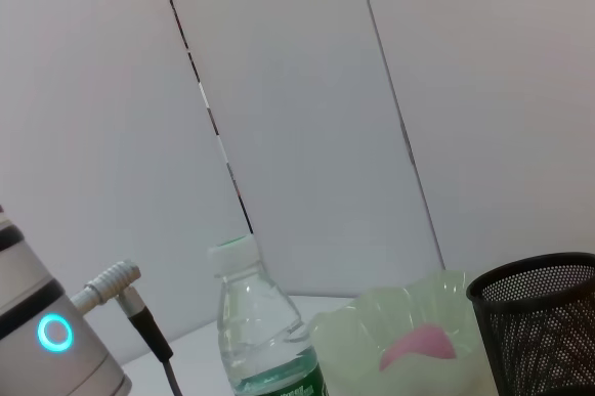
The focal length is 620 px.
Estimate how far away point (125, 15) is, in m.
0.91
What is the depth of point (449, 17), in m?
0.58
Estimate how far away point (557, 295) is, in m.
0.34
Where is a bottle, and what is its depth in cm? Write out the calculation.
Pixel: (267, 350)
Opposite edges: (231, 383), (315, 355)
Apparent size = sqrt((315 - 231)**2 + (383 - 355)**2) = 89 px
Real size ~ 5.7 cm
Distance from the camera = focal length * real size / apparent size = 620 * 5.7 / 89 = 39.7 cm
